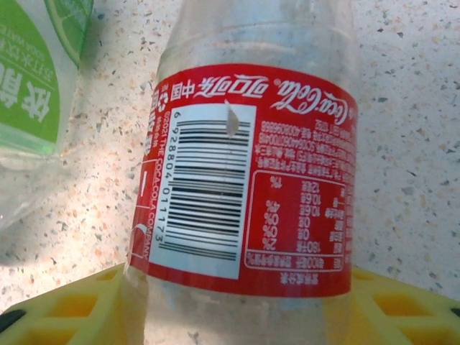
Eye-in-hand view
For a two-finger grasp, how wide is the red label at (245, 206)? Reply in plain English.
I'd say 2.2 inches.
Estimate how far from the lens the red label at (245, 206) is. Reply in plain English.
That's 2.4 inches.
